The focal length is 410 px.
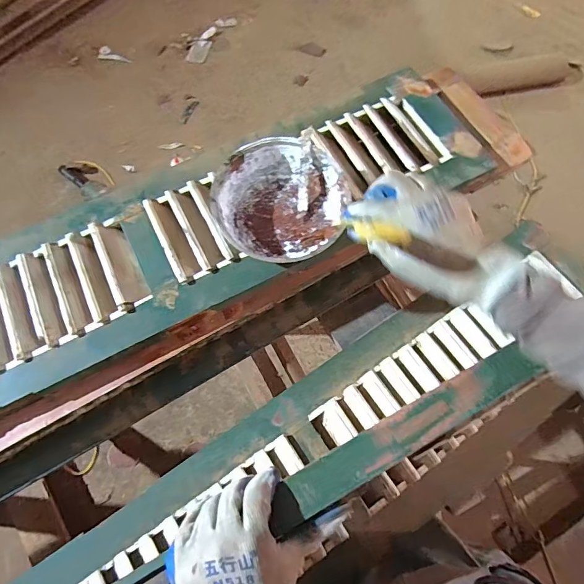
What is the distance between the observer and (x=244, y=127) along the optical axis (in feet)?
5.80

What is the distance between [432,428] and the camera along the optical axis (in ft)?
1.25

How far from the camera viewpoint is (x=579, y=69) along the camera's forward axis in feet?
6.07

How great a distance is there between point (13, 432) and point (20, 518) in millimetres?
784

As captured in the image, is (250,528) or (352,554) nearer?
(250,528)

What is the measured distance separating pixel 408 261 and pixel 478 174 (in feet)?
1.51

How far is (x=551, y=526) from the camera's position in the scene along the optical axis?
1213mm

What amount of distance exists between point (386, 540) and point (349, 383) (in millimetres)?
235

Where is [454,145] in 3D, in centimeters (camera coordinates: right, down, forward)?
(30.3, -27.5, 76.1)

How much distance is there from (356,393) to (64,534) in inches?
39.74

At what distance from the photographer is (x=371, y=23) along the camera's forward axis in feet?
6.59

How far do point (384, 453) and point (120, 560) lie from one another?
46.6 centimetres

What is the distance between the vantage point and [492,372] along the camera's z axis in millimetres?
403

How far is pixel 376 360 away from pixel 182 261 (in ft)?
1.21

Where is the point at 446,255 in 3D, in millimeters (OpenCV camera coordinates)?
(133, -32, 350)

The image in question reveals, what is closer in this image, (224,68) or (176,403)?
(176,403)

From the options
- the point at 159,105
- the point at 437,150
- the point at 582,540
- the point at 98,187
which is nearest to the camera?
the point at 437,150

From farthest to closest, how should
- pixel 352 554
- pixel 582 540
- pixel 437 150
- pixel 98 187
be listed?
pixel 98 187 → pixel 582 540 → pixel 437 150 → pixel 352 554

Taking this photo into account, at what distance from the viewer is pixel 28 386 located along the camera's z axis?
23.33 inches

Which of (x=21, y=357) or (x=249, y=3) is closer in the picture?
(x=21, y=357)

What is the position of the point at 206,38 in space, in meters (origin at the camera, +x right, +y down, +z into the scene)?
(-0.427, -1.265, 2.030)

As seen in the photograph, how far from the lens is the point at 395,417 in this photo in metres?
0.39

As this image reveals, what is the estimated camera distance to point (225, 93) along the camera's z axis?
1865mm
